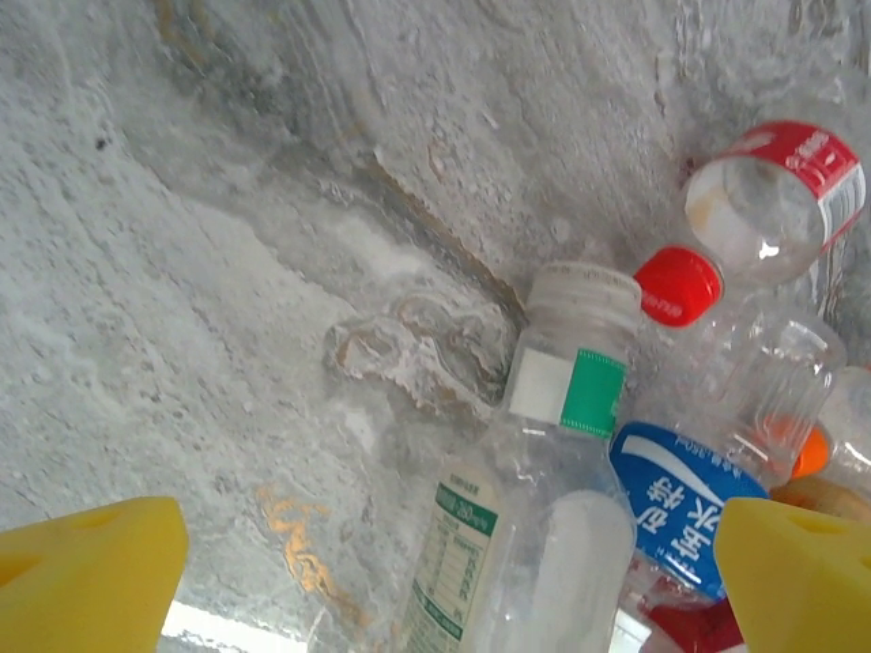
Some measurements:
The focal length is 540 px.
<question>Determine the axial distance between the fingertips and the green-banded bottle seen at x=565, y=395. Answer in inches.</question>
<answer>Approximately 3.2 inches.</answer>
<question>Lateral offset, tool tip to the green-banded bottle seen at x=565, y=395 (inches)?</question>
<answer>Right 1.5 inches.</answer>
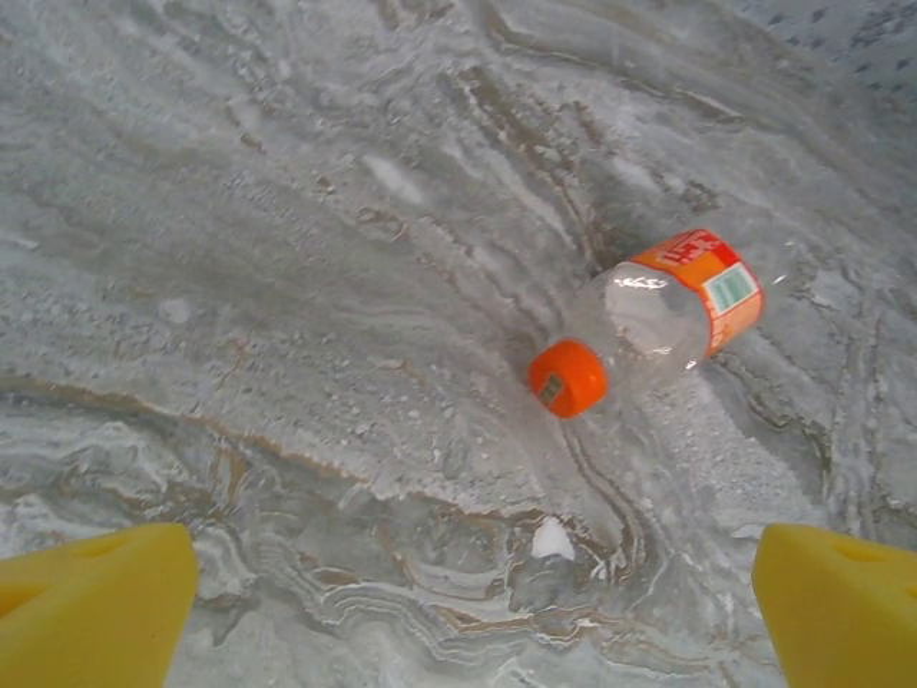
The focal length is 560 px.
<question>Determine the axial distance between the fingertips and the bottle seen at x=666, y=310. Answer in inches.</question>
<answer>Approximately 6.5 inches.</answer>
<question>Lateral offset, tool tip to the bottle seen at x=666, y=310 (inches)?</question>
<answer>Right 3.4 inches.</answer>
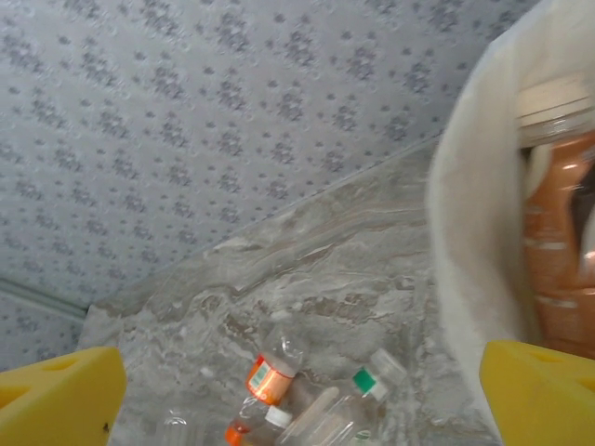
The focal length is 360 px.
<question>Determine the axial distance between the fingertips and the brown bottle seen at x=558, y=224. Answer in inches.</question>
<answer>Approximately 3.7 inches.</answer>
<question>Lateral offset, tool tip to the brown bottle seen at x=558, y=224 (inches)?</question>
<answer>Right 5.1 inches.</answer>
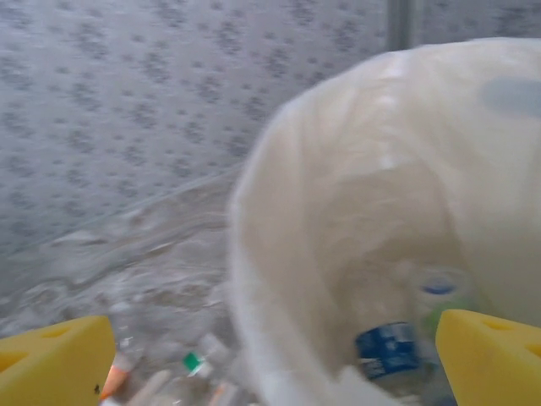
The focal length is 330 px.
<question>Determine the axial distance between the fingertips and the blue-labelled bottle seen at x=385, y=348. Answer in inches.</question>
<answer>Approximately 6.9 inches.</answer>
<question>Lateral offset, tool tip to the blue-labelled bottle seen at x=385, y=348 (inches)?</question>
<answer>Right 4.7 inches.</answer>
